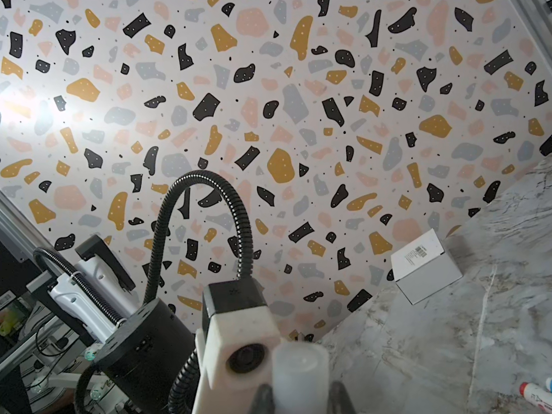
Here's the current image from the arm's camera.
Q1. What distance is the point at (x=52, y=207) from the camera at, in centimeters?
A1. Approximately 73.4cm

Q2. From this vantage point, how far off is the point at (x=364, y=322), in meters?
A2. Approximately 0.605m

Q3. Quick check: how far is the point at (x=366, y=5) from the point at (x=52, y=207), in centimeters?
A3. Approximately 73.1cm

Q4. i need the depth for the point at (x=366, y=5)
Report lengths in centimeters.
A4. Approximately 63.4cm

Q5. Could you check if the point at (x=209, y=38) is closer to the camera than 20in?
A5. No

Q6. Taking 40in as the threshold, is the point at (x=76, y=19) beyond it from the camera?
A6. No

